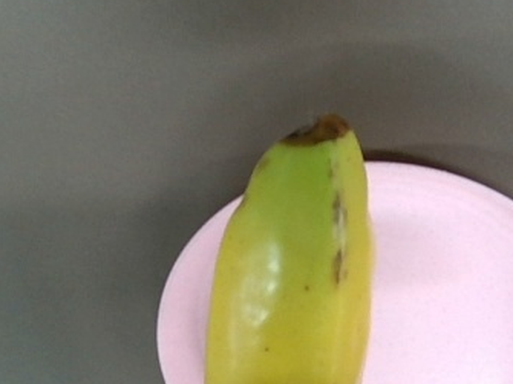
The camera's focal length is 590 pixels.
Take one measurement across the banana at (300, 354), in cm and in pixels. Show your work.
Actual size ≈ 3.8 cm
Edge pixels: (205, 350), (364, 358)
Apparent size = √((364 − 205)² + (358 − 350)²) = 159 px
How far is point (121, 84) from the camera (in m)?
0.247
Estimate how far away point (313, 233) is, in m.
0.125
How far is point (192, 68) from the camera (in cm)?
24.0
